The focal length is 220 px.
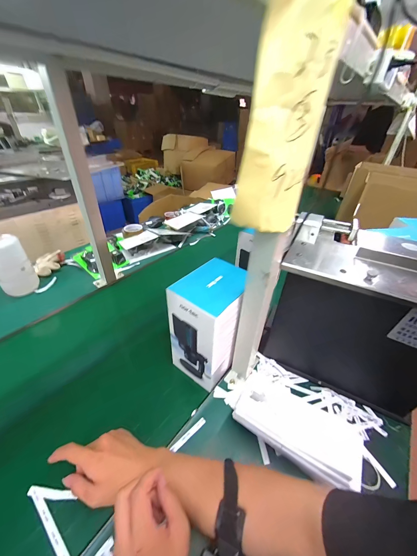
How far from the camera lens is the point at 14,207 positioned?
4.923ft

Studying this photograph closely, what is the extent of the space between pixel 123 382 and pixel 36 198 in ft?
5.286

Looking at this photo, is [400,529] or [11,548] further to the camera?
[11,548]

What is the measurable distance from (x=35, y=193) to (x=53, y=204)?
0.125m

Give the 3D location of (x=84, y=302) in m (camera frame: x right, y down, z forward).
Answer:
(-0.364, 0.074, 0.661)

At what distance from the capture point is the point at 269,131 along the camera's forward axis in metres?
0.207

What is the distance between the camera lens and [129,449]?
1.158 ft

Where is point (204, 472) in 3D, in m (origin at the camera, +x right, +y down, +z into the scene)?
(-0.006, 0.289, 0.333)

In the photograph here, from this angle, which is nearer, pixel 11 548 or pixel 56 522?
pixel 56 522

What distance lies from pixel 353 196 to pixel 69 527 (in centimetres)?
145.7

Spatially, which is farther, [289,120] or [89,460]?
[89,460]

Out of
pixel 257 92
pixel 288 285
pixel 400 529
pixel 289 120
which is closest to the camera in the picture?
pixel 257 92

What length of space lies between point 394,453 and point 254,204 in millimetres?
520

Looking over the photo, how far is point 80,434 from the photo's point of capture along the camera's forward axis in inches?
21.80

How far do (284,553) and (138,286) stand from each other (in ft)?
2.111

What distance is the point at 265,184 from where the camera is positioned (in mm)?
247

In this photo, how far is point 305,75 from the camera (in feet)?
0.645

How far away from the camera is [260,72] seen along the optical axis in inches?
7.30

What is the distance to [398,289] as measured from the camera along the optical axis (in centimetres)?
32.8

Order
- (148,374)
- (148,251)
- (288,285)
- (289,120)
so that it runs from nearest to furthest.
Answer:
1. (289,120)
2. (288,285)
3. (148,374)
4. (148,251)

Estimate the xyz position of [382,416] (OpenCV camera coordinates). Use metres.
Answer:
(0.356, 0.284, 0.460)

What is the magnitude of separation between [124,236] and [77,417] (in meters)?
0.747

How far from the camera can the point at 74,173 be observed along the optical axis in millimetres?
583
